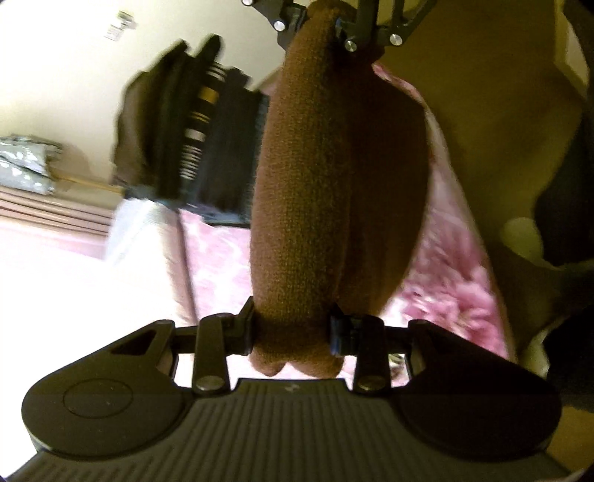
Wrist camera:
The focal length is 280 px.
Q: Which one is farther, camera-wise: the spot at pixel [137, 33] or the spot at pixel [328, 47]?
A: the spot at pixel [137, 33]
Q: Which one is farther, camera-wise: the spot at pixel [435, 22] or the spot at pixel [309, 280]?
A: the spot at pixel [435, 22]
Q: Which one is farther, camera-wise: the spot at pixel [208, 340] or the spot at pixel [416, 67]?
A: the spot at pixel [416, 67]
